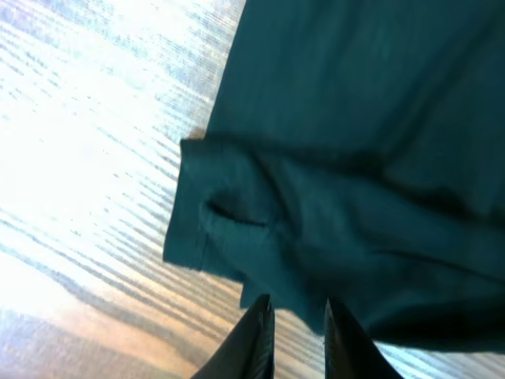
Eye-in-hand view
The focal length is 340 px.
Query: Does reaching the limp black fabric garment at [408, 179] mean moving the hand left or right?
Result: In this image, the limp black fabric garment sits on the gripper's right.
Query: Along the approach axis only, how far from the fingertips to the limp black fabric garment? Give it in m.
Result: To be level with the limp black fabric garment, the gripper must still advance 0.094 m.
